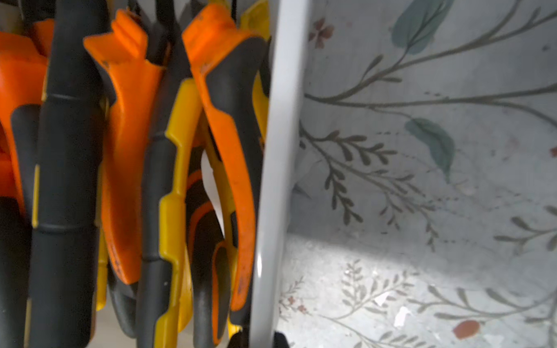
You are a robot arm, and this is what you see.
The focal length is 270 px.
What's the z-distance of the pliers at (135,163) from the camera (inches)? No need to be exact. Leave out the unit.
3

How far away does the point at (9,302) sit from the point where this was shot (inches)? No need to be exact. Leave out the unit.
3

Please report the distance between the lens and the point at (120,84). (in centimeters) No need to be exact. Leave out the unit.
7

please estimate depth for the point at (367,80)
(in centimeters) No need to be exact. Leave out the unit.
12

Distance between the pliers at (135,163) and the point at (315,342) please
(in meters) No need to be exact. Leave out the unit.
0.12

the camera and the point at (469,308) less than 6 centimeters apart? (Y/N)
N

